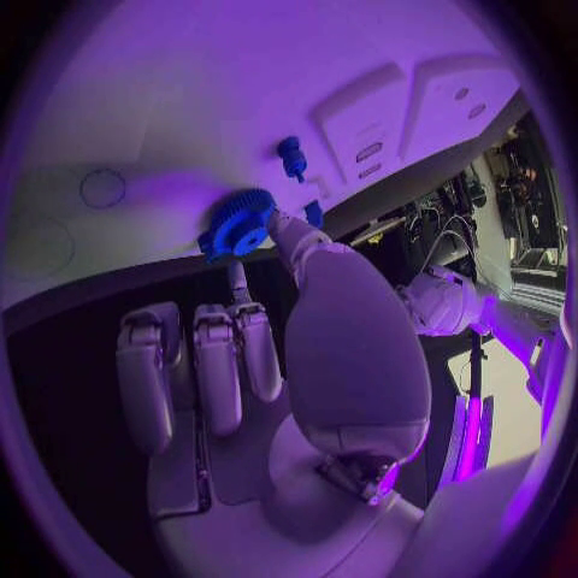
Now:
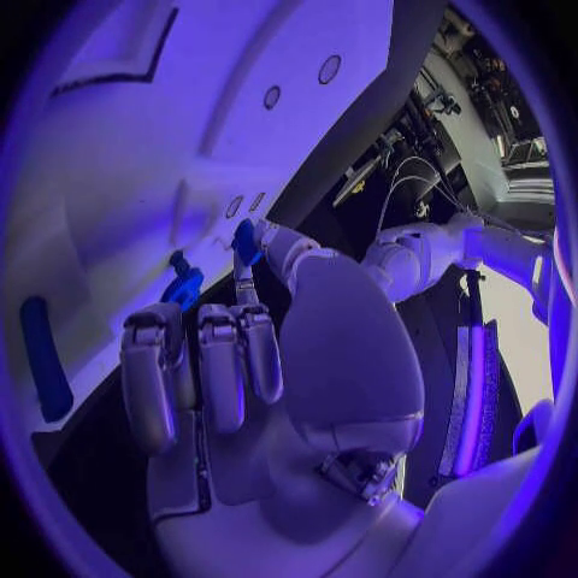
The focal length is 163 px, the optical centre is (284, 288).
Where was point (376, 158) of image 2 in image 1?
[401, 218]
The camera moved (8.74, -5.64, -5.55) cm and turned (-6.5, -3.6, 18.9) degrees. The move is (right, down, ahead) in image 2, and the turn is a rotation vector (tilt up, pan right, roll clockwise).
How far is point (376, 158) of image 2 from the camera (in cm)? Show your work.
Same point in image 1: (401, 218)
Lens distortion: too large to triangulate
Estimated depth ~ 111.5 cm
